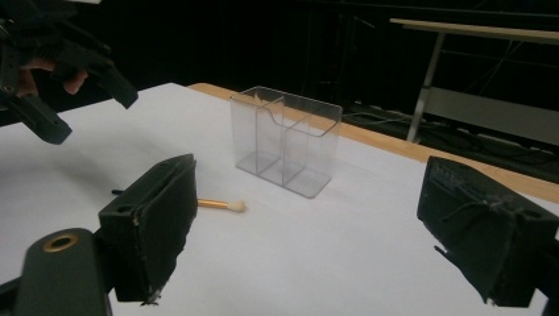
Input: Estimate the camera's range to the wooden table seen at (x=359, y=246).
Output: about 28.7 centimetres
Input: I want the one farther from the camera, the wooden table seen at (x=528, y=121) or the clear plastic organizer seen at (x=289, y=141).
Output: the wooden table
